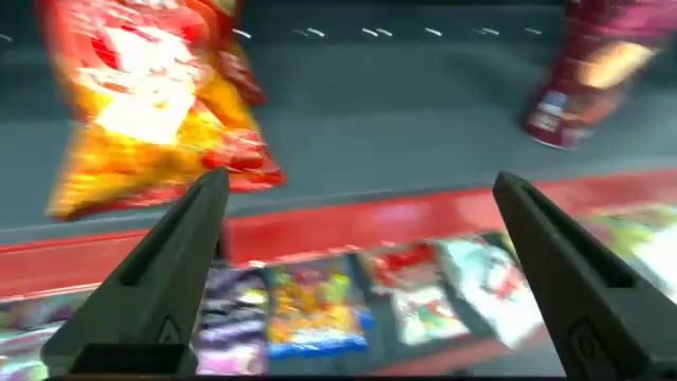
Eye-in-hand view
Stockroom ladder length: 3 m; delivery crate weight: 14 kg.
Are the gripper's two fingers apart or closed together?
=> Apart
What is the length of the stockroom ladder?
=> 3 m
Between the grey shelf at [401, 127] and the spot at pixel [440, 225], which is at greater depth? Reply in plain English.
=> I think the grey shelf at [401, 127].
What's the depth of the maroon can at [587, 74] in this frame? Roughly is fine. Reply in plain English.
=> About 30 centimeters from the camera.
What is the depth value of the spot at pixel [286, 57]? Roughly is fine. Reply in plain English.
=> Its depth is about 45 centimeters.
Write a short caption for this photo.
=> A gripper reaches toward store shelves stocked with colourful packaged goods.
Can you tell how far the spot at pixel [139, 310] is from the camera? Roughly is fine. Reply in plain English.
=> Its depth is about 7 centimeters.
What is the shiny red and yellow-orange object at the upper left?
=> It is a glossy bag, probably holding some kind of snack.
